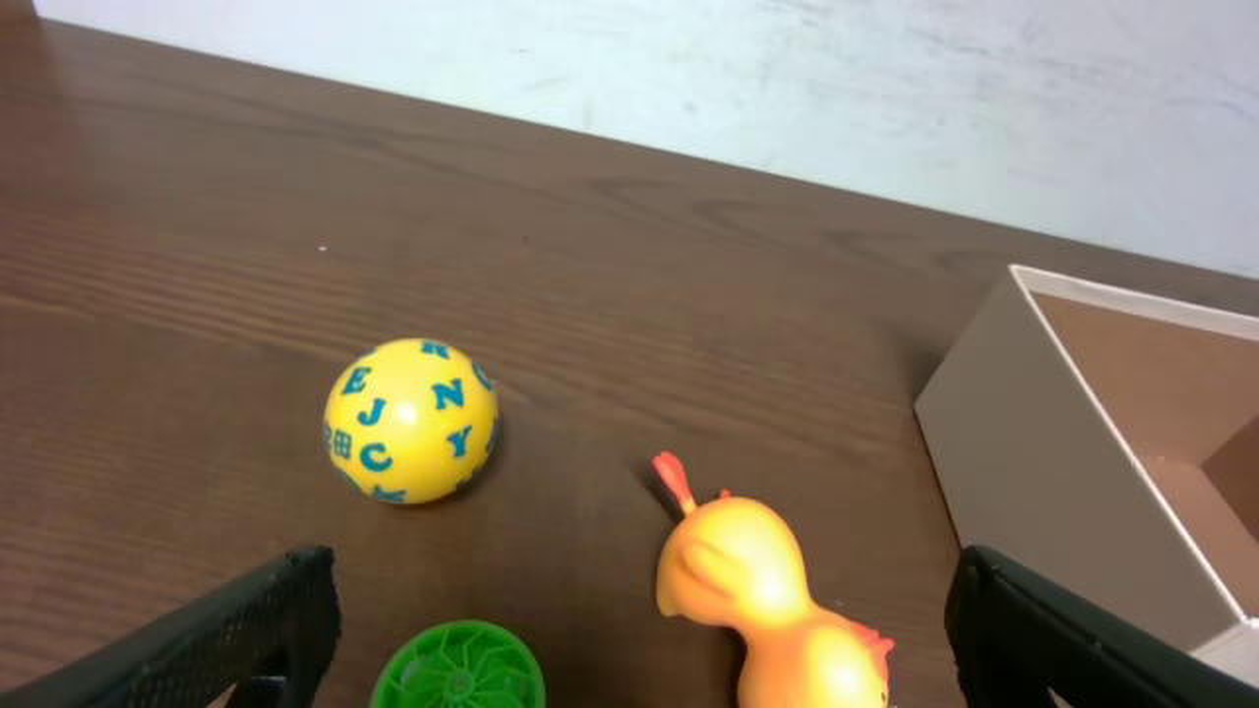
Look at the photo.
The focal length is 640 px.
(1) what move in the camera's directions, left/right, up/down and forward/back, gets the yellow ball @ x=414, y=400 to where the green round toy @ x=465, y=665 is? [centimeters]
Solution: Right by 2.6cm, down by 8.1cm and back by 3.0cm.
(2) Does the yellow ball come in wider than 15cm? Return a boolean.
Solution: False
